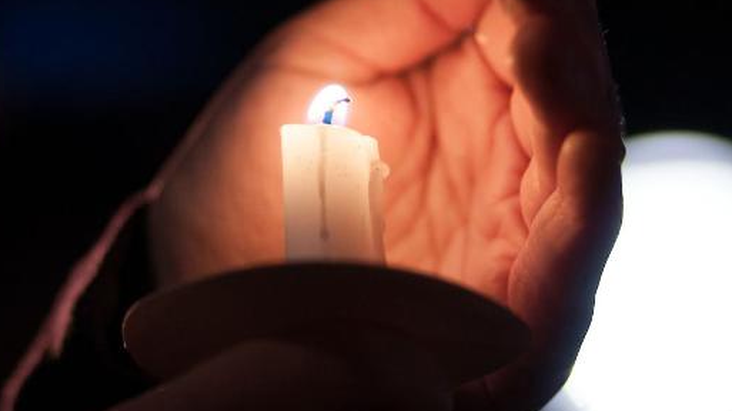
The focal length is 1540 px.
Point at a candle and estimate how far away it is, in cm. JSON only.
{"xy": [331, 186], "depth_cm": 33.7}
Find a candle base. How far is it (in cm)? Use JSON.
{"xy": [320, 308], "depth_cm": 28.8}
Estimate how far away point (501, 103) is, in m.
0.402
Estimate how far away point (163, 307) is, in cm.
28.9
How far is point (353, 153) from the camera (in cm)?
34.2
